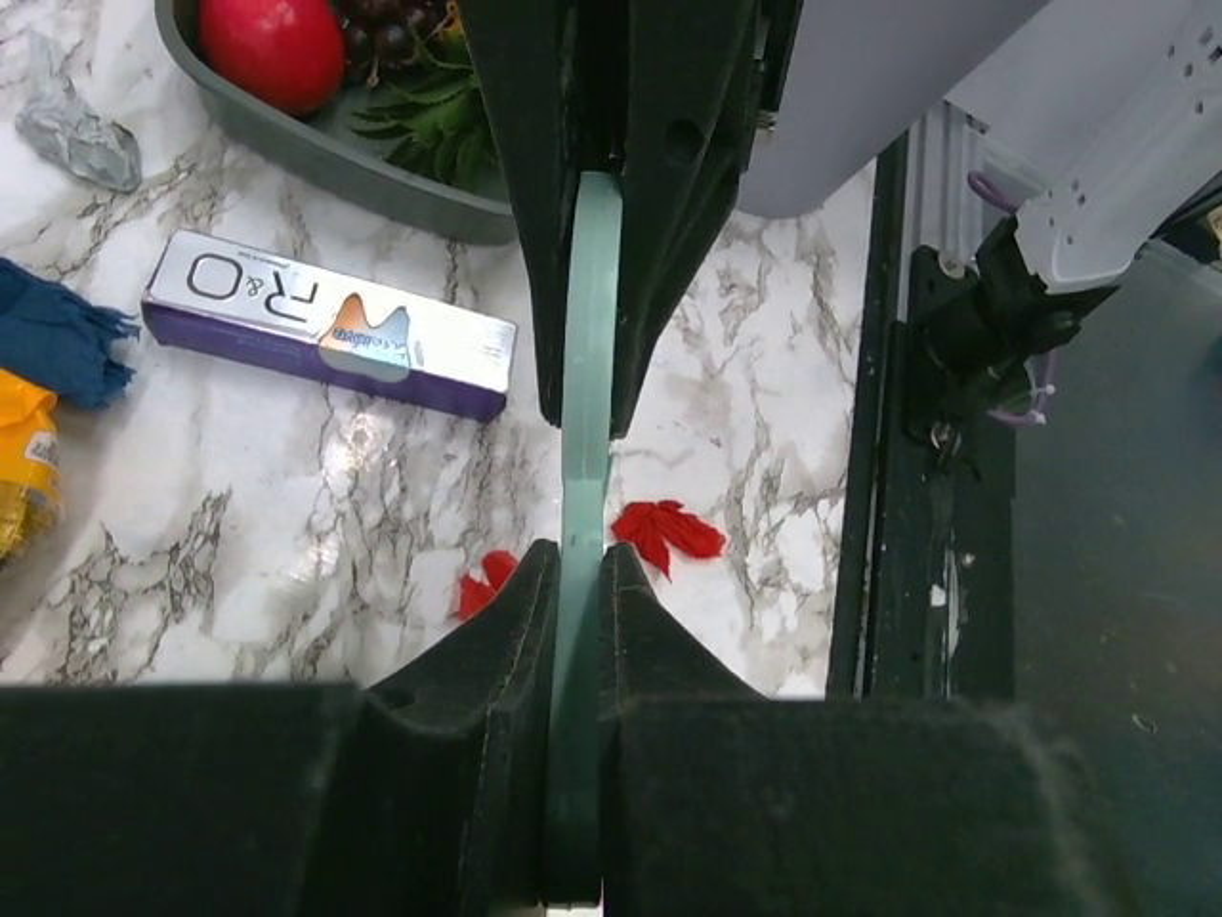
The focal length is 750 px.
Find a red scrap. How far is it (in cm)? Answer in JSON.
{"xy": [646, 526], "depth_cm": 46.7}
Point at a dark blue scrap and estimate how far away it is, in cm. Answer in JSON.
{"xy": [58, 335], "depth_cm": 35.5}
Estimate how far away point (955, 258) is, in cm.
68.0
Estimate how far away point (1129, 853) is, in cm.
53.1
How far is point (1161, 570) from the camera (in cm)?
65.0
